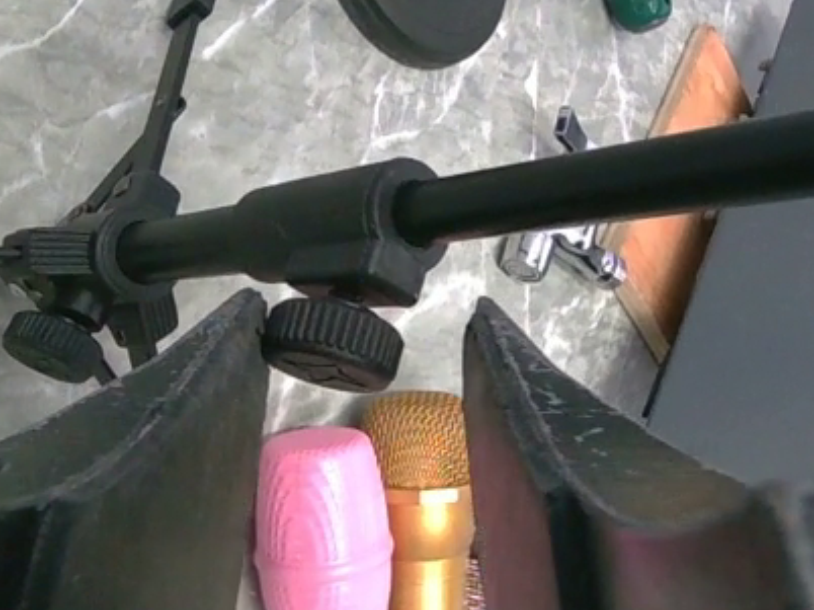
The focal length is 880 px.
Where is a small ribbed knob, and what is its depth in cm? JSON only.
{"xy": [331, 343], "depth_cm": 13.4}
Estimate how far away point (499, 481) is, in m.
0.088
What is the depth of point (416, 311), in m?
0.368
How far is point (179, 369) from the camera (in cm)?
10.6
